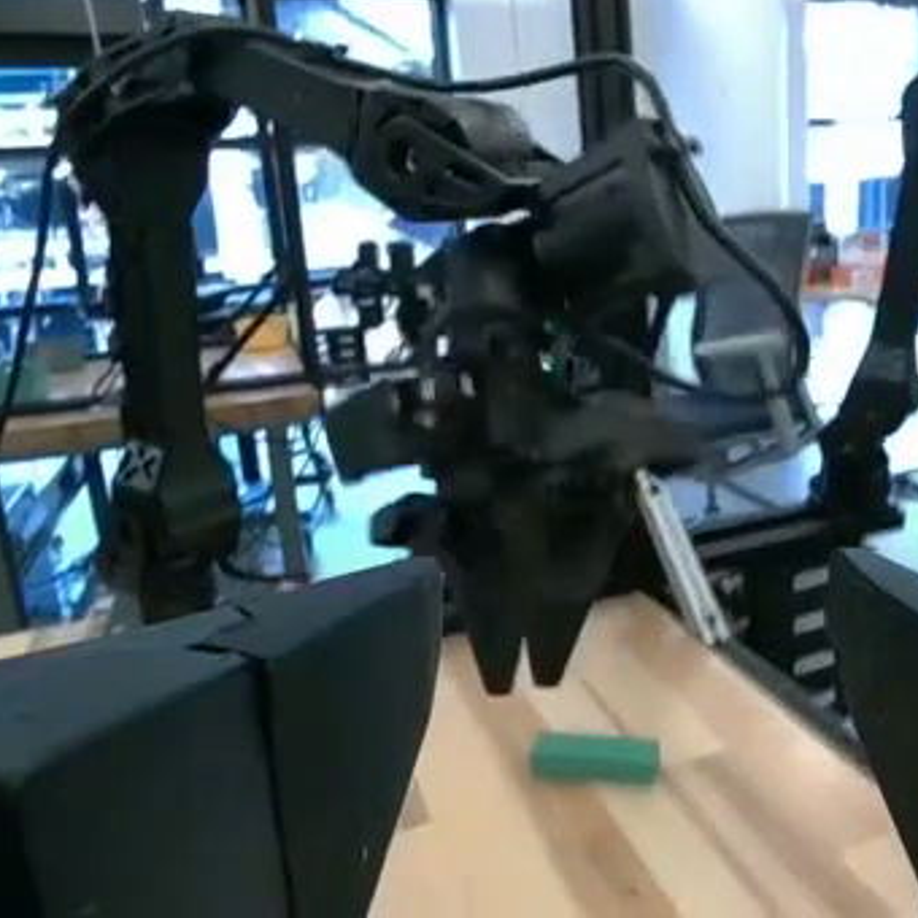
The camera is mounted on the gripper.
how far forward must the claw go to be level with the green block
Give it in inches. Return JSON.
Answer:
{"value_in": 12.7}
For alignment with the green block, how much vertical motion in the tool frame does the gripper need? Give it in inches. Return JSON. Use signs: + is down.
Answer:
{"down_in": 11.5}
